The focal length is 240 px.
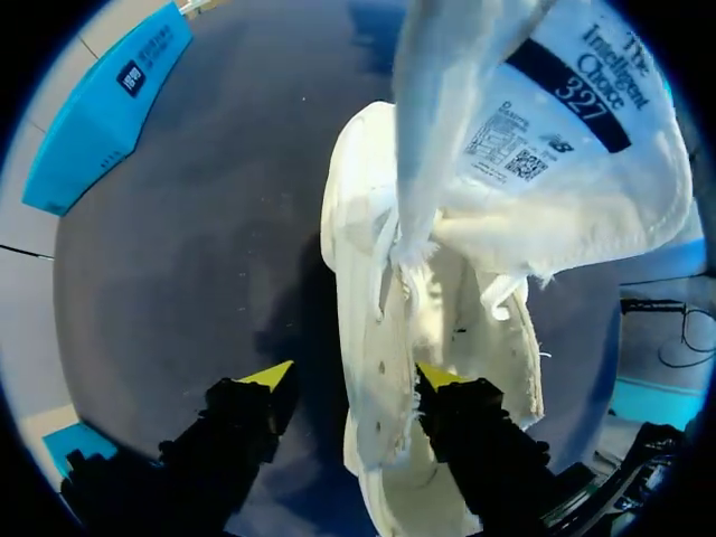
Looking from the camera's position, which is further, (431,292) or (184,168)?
(184,168)

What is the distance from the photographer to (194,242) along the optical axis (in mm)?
166

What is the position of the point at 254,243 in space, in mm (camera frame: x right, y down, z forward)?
(-77, -23, 168)

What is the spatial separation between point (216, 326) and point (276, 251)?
78mm

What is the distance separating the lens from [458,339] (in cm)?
13.9

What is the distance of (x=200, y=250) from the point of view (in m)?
0.166

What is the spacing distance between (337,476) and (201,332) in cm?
16.8

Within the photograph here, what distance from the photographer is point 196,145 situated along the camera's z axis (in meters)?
0.176

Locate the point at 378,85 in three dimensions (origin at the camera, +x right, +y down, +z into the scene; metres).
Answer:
(0.023, -0.196, 0.188)

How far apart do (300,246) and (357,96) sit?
16.1cm

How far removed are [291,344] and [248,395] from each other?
0.086 metres

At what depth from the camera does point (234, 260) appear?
0.166 m

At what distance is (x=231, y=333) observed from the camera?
160 mm

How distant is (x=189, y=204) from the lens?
0.555 feet

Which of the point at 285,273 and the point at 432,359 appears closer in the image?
the point at 432,359

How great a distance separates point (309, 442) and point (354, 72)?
1.183ft

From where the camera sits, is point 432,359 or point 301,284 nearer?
point 432,359

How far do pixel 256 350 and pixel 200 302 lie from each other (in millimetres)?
62

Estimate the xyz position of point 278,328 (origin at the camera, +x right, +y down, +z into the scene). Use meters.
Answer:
(-0.057, 0.039, 0.162)

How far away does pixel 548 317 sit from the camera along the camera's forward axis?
0.168 meters

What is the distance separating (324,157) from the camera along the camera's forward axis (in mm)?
176
